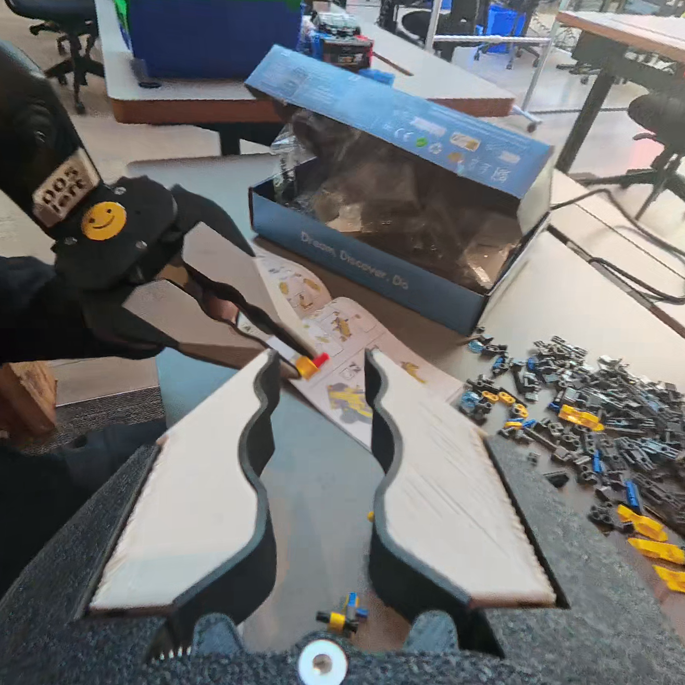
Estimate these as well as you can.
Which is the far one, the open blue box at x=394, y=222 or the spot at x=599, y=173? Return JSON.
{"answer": "spot at x=599, y=173"}
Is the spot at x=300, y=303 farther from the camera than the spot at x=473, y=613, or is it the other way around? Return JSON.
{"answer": "spot at x=300, y=303"}
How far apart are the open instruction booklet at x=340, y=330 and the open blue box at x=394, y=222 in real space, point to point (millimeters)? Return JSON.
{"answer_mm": 154}
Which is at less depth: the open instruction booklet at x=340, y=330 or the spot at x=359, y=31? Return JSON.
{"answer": "open instruction booklet at x=340, y=330"}
